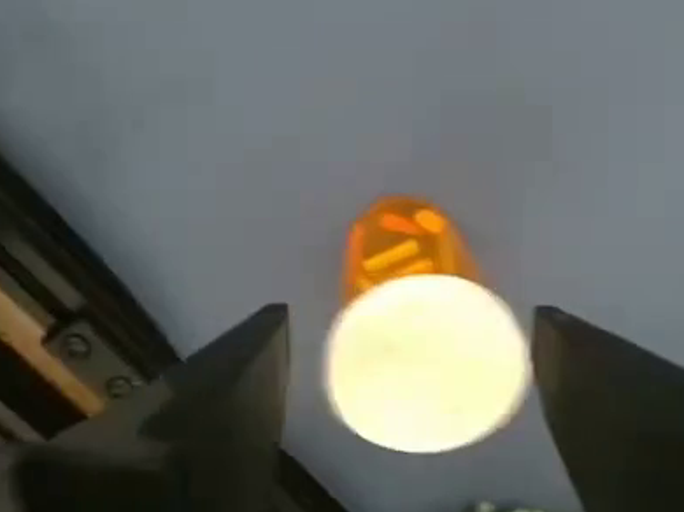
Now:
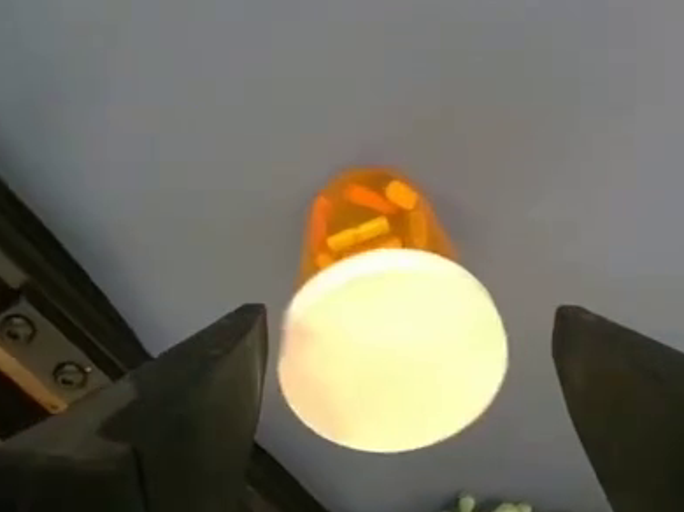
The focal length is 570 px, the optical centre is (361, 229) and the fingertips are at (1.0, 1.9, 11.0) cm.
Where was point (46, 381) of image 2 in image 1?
[99, 394]
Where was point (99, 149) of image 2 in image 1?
[148, 185]
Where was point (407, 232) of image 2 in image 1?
[436, 253]
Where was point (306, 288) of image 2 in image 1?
[347, 310]
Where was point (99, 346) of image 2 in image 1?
[145, 362]
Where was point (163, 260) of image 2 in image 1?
[204, 282]
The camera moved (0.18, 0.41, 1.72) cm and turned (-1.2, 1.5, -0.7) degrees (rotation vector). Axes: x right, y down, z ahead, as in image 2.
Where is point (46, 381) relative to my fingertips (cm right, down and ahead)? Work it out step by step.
Match in image 1: (99, 394)
Lens distortion: small
Without the rotation = (99, 394) rotated by (1.2, -1.5, 0.7) degrees = (80, 380)
Shift in x = 80 - 46 = 34 px
Pixels from centre = 80 - 361 = -281 px
Depth = (focal length * move right - pixels from centre * move ahead) / shift = (570 * 0.18 - (-281) * 1.72) / 34 = (102.6 - (-483.32)) / 34 = 585.92 / 34 = 17.2 cm
Right of the camera = (x - centre x) * depth / focal length = (46 - 361) * 17.2 / 570 = -9.5 cm
Down from the camera = (y - centre y) * depth / focal length = (381 - 229) * 17.2 / 570 = 4.6 cm
Offset = (right, down, depth) - fingertips = (-9.5, 4.6, 17.2) - (1.0, 1.9, 11.0) = (-10.5, 2.7, 6.2) cm
Between the fingers? no
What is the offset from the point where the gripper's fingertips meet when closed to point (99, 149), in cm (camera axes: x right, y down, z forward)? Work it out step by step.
Match in image 1: (148, 185)
Lens distortion: small
Without the rotation = (148, 185) rotated by (1.2, -1.5, 0.7) degrees = (131, 170)
Shift in x = 131 - 99 = 32 px
Pixels from centre = 131 - 361 = -230 px
Depth = (focal length * move right - pixels from centre * move ahead) / shift = (570 * 0.18 - (-230) * 1.72) / 32 = (102.6 - (-395.6)) / 32 = 498.2 / 32 = 15.6 cm
Right of the camera = (x - centre x) * depth / focal length = (99 - 361) * 15.6 / 570 = -7.2 cm
Down from the camera = (y - centre y) * depth / focal length = (149 - 229) * 15.6 / 570 = -2.2 cm
Offset = (right, down, depth) - fingertips = (-7.2, -2.2, 15.6) - (1.0, 1.9, 11.0) = (-8.2, -4.1, 4.6) cm
Between the fingers? no
